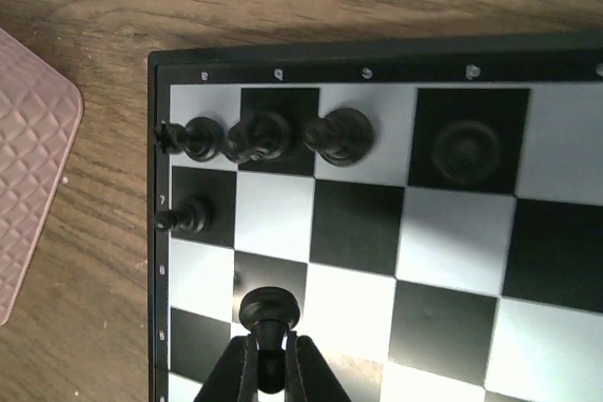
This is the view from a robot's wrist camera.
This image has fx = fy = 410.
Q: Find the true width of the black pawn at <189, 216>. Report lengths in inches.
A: 0.4
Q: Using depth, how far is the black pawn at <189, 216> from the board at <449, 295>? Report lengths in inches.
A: 3.8
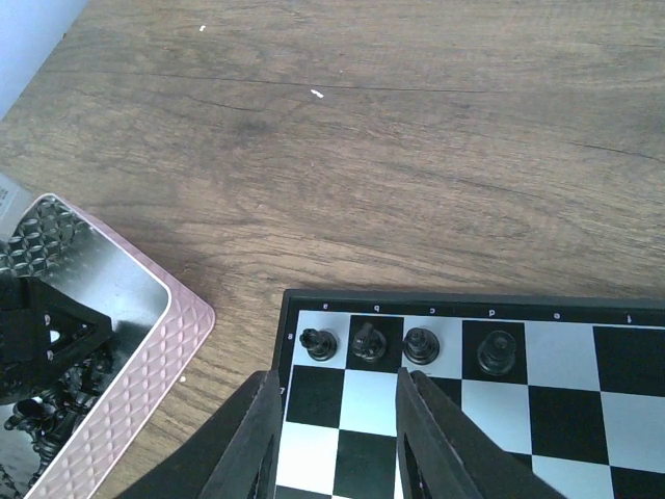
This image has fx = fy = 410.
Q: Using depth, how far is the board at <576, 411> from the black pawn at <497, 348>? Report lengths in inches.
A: 1.7
